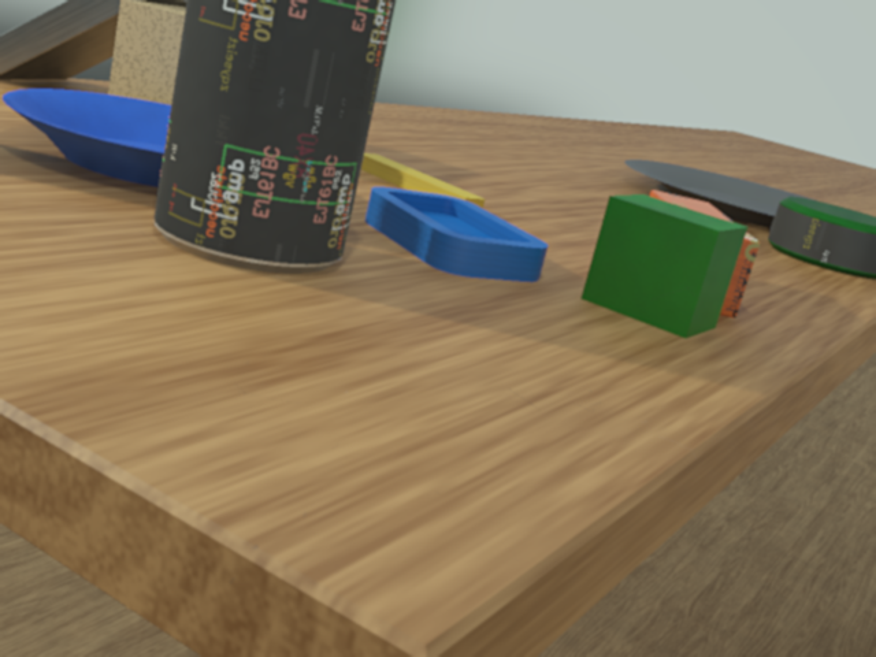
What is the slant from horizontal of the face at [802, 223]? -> About 90 degrees.
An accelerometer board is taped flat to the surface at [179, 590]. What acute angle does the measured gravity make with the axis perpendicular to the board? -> About 90 degrees.
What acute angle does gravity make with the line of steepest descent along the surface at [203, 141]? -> About 0 degrees.
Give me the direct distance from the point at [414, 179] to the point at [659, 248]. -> About 21.2 cm.
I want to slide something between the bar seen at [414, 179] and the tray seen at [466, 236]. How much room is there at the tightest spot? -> About 4.7 cm.
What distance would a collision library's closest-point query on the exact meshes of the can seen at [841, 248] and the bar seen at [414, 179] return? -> About 23.6 cm.
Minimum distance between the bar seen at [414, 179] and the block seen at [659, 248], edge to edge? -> About 12.7 cm.
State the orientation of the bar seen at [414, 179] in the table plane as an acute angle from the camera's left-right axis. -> About 48 degrees.
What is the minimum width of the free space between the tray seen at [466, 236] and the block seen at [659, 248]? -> About 2.3 cm.
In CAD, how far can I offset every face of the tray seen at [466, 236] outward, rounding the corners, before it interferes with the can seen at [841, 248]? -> About 27.7 cm.
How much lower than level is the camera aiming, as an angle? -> About 17 degrees.
